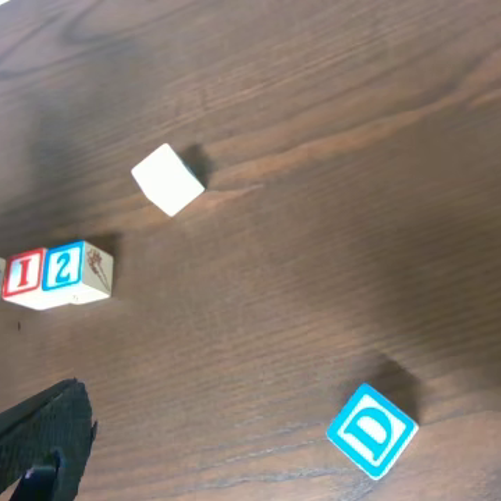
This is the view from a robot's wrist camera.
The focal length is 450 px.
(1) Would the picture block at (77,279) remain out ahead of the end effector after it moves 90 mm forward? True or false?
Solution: true
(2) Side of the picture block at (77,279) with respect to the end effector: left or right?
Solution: left
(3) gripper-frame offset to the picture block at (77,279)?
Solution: 139 mm left; 60 mm down; 169 mm forward
